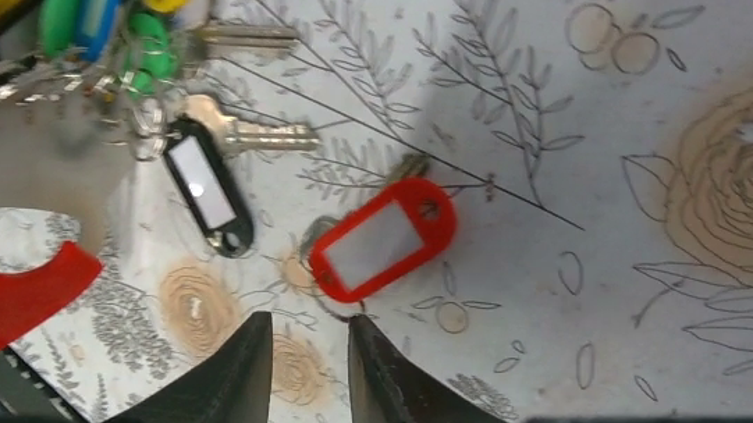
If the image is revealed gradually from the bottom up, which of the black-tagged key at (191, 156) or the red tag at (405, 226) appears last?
the black-tagged key

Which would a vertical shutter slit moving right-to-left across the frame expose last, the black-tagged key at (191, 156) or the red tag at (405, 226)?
the black-tagged key

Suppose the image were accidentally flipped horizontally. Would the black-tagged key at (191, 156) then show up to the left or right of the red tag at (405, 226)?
right

